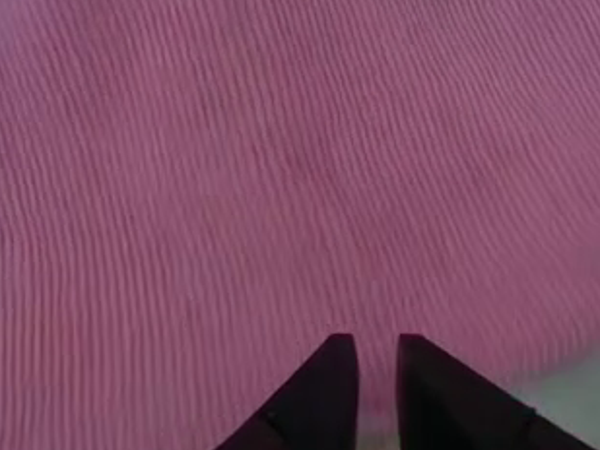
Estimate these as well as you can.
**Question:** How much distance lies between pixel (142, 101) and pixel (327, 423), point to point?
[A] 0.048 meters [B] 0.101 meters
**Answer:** B

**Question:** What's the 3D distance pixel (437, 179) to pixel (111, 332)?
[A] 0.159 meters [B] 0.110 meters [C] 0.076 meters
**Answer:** C

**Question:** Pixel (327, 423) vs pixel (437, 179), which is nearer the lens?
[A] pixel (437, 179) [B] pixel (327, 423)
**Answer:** B

